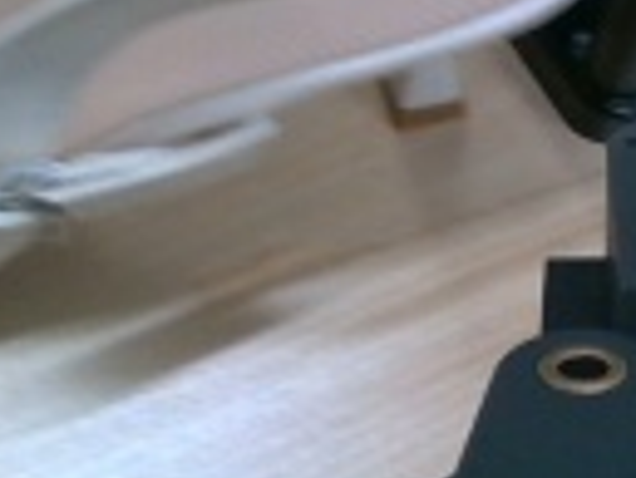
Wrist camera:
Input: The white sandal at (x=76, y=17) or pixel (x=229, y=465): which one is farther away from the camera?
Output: I think pixel (x=229, y=465).
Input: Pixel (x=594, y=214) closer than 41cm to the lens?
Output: Yes.
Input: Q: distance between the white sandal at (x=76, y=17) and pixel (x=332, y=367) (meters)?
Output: They're about 0.08m apart.
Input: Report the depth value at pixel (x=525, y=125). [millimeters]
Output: Pixel (x=525, y=125) sits about 223mm away.
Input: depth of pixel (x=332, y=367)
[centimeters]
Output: The depth is 20cm.
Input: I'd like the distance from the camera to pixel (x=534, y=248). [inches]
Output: The camera is 8in from pixel (x=534, y=248).
